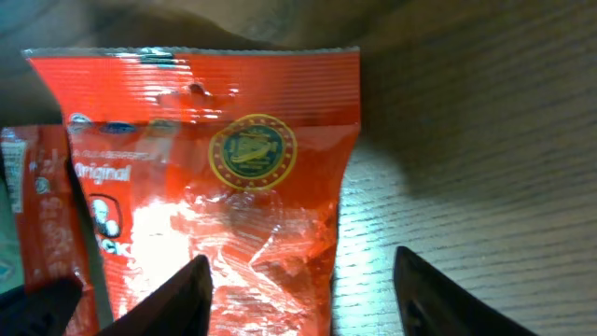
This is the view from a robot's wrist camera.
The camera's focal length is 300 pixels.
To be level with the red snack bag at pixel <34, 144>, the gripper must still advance 2.2 inches.
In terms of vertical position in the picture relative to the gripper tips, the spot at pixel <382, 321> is further down.
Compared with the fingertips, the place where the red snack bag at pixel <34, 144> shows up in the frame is higher.
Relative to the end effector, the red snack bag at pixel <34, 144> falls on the left.
